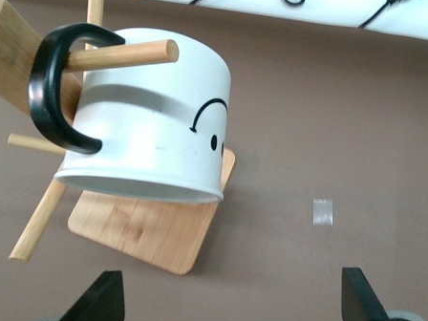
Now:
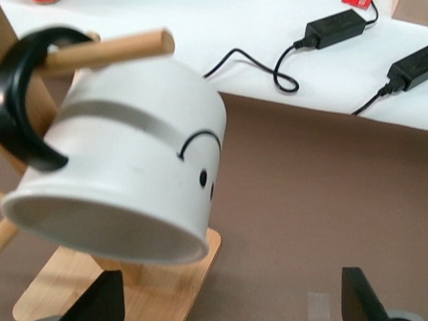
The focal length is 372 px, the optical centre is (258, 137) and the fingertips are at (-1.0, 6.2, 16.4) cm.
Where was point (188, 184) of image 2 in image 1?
[202, 151]
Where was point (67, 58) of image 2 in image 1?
[87, 61]
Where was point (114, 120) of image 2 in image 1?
[133, 105]
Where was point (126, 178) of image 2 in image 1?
[151, 156]
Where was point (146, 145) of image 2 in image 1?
[163, 125]
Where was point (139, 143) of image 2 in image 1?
[158, 124]
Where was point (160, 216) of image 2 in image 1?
[181, 184]
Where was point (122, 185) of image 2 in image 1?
[148, 163]
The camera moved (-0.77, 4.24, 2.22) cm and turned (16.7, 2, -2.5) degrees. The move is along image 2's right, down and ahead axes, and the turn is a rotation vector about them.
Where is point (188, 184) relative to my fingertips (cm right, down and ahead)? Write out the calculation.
Same point in image 1: (202, 151)
Lens distortion: small
With the camera's turn undone = (202, 151) rotated by (-16.7, -2, 2.5) degrees = (182, 261)
Shift in y = 261 - 184 = 77 px
Pixels from centre = 261 - 137 = 124 px
Depth = (focal length * move down - pixels from centre * move ahead) / shift = (372 * 4.24 - 124 * 2.22) / 77 = (1577.28 - 275.28) / 77 = 1302 / 77 = 16.9 cm
Right of the camera = (x - centre x) * depth / focal length = (188 - 258) * 16.9 / 372 = -3.2 cm
Down from the camera = (y - centre y) * depth / focal length = (184 - 137) * 16.9 / 372 = 2.1 cm
Offset = (right, down, depth) - fingertips = (-3.2, 2.1, 16.9) - (-1.0, 6.2, 16.4) = (-2.2, -4.1, 0.5) cm
Between the fingers? no
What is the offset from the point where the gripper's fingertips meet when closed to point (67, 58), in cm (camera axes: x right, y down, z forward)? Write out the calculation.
Same point in image 1: (87, 61)
Lens distortion: small
With the camera's turn undone = (87, 61) rotated by (-16.7, -2, 2.5) degrees = (76, 163)
Shift in y = 163 - 58 = 105 px
Pixels from centre = 163 - 137 = 26 px
Depth = (focal length * move down - pixels from centre * move ahead) / shift = (372 * 4.24 - 26 * 2.22) / 105 = (1577.28 - 57.72) / 105 = 1519.56 / 105 = 14.5 cm
Right of the camera = (x - centre x) * depth / focal length = (67 - 258) * 14.5 / 372 = -7.4 cm
Down from the camera = (y - centre y) * depth / focal length = (58 - 137) * 14.5 / 372 = -3.1 cm
Offset = (right, down, depth) - fingertips = (-7.4, -3.1, 14.5) - (-1.0, 6.2, 16.4) = (-6.4, -9.3, -1.9) cm
Between the fingers? no
